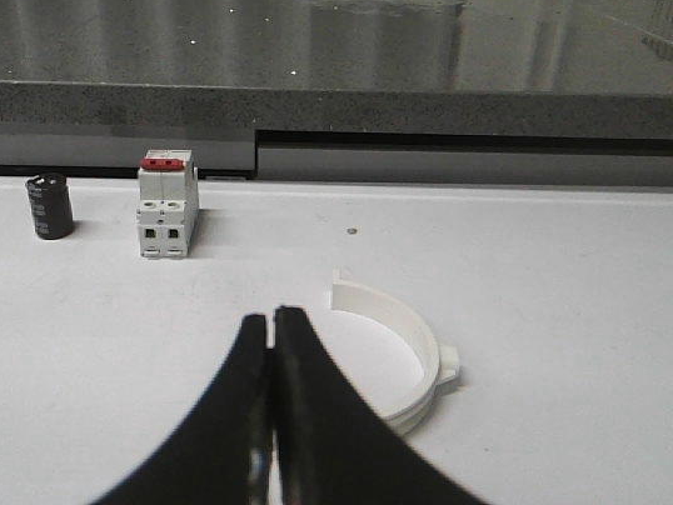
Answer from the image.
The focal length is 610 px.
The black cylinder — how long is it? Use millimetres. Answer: approximately 52 millimeters
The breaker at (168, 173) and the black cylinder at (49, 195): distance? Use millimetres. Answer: approximately 100 millimeters
